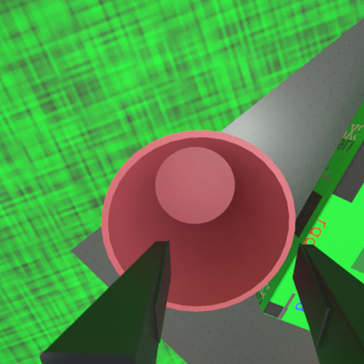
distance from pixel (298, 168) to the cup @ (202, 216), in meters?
I get 0.080 meters.

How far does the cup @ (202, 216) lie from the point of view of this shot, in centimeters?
Close to 21.2 centimeters.

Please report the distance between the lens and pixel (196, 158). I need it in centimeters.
Depth: 20.1 centimeters.

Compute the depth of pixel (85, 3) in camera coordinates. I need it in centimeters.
Maybe 18.3 centimeters.

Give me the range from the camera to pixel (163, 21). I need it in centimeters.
Approximately 18.5 centimeters.

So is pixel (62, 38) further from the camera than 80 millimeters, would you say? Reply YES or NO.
YES.

